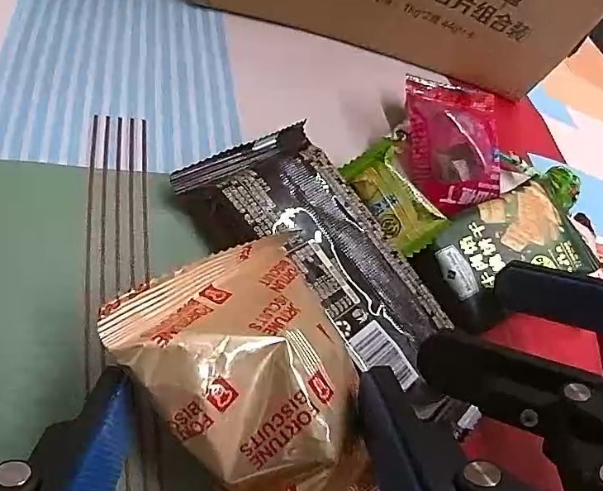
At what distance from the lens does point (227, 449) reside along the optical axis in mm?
100

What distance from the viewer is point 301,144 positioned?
17.4cm

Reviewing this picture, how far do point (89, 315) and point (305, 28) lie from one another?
0.185 m

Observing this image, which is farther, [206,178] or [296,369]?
[206,178]

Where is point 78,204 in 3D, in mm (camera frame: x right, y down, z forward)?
(-69, -13, 147)

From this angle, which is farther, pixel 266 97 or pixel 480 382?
pixel 266 97

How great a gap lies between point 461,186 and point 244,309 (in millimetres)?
124

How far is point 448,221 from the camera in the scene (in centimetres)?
19.1

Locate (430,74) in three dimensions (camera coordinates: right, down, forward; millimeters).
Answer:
(78, -100, 283)

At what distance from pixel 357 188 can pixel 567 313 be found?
0.089 meters

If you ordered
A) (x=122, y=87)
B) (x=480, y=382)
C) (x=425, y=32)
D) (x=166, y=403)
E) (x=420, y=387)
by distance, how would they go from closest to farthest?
(x=166, y=403), (x=480, y=382), (x=420, y=387), (x=122, y=87), (x=425, y=32)

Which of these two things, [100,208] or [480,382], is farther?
[100,208]

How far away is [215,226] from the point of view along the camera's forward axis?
0.164 meters

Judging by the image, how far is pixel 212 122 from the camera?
0.619ft

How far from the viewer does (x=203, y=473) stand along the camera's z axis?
4.87 inches

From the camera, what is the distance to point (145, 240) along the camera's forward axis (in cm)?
15.2

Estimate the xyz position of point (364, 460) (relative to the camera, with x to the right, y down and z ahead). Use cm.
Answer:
(1.6, 5.0, 11.2)

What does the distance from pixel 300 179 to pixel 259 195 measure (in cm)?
1.6

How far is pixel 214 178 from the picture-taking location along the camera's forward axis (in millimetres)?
160

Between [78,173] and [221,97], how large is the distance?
70mm

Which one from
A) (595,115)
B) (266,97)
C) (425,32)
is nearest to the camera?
(266,97)

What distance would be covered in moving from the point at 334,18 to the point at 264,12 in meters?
0.036

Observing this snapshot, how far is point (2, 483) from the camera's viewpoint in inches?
2.59
